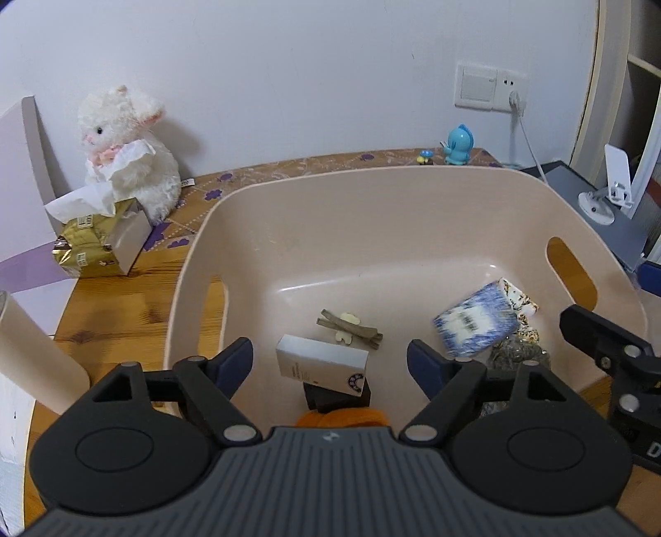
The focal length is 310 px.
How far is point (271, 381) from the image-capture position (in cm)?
24.2

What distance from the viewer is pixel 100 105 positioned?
29.6 cm

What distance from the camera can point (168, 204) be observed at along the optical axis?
42.1 centimetres

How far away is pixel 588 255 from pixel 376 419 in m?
0.209

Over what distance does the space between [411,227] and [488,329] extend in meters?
0.117

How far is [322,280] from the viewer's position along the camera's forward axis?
0.306m

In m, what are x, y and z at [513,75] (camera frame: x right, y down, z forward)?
(0.356, -0.374, 0.434)

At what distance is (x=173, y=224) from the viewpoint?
0.413 metres

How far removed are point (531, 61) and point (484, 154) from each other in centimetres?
24.3

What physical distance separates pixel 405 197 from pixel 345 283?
0.343ft

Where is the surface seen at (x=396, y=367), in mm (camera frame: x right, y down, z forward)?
(55, 84, 244)

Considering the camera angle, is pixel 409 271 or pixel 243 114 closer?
pixel 409 271

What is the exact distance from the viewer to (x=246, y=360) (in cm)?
12.7

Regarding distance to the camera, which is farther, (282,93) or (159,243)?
(282,93)

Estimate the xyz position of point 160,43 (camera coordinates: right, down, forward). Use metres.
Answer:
(-0.264, -0.347, 0.327)

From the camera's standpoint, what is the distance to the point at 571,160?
0.587 m

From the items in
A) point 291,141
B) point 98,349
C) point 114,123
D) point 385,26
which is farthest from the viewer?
point 291,141

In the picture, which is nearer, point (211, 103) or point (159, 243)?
point (159, 243)

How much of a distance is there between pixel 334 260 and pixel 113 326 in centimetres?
26.5

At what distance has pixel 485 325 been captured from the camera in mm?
221

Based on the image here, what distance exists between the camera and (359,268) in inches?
12.01

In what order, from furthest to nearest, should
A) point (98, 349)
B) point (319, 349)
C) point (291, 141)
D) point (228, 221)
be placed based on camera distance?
point (291, 141), point (98, 349), point (228, 221), point (319, 349)

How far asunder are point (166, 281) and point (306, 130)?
0.337 metres
